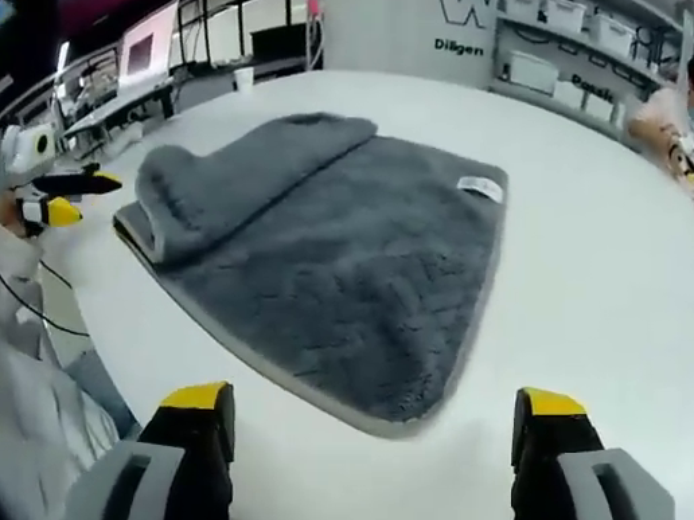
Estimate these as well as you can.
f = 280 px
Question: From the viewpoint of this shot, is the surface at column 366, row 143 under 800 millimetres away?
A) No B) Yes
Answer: B

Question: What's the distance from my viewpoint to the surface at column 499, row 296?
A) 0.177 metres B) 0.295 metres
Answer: A

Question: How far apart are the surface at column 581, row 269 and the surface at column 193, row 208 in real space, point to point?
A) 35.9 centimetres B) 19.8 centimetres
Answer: A

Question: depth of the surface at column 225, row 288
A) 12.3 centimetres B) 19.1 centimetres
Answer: B

